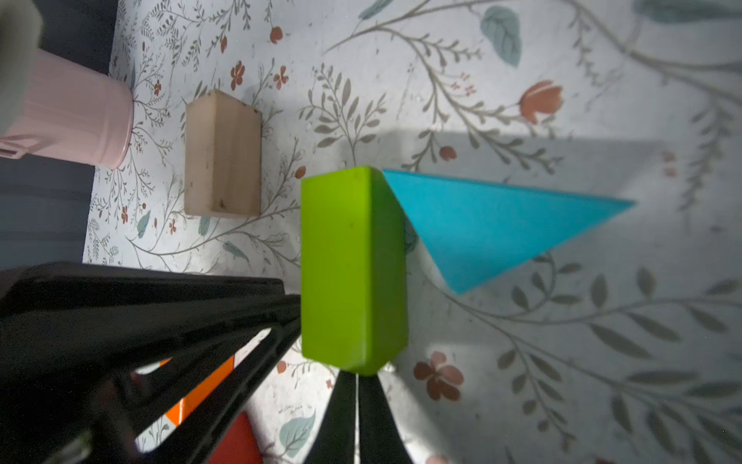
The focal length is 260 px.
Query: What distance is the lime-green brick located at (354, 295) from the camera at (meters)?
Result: 0.083
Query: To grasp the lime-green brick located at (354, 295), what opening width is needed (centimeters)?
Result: 3.8
